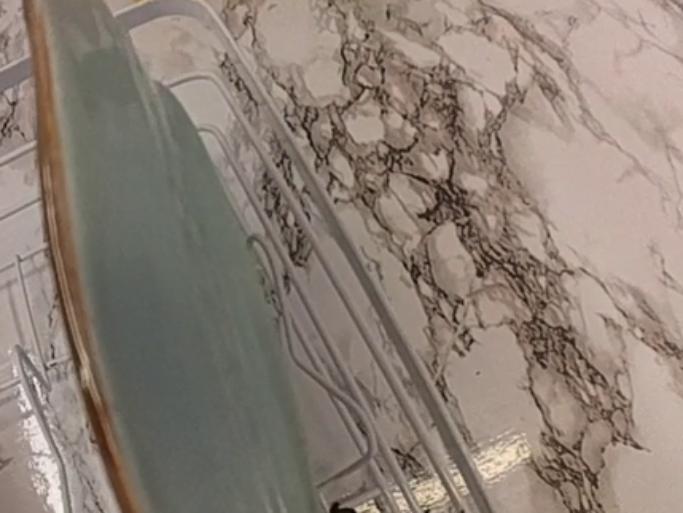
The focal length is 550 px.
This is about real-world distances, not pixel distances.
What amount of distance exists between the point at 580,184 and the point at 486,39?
118mm

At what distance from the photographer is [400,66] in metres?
0.33

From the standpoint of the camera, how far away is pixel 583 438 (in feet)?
0.77

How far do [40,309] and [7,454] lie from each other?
77 millimetres

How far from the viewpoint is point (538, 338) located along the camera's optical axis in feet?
0.84

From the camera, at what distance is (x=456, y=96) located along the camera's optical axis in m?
0.32

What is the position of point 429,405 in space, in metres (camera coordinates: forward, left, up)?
(0.240, -0.040, -0.067)

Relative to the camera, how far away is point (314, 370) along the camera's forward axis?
0.805ft

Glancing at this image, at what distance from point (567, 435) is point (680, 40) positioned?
0.33m

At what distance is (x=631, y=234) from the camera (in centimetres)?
28.2

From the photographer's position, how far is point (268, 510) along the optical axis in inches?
2.58

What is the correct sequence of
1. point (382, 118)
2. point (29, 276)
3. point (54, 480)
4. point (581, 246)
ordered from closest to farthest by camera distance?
point (54, 480) < point (29, 276) < point (581, 246) < point (382, 118)

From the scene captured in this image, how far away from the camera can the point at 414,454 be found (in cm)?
23.1

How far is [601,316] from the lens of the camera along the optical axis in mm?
261

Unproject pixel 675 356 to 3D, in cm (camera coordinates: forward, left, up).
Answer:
(25.4, -17.9, -5.1)

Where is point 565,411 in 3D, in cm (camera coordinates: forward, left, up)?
(24.1, -10.8, -7.2)

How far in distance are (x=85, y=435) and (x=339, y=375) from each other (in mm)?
123

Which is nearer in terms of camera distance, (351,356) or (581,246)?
(351,356)

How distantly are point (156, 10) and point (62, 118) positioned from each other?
161 millimetres

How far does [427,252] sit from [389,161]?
5.6cm

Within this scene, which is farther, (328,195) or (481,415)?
(328,195)

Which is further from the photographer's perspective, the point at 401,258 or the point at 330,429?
the point at 401,258

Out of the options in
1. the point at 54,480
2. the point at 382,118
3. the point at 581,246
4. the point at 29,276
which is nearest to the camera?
the point at 54,480
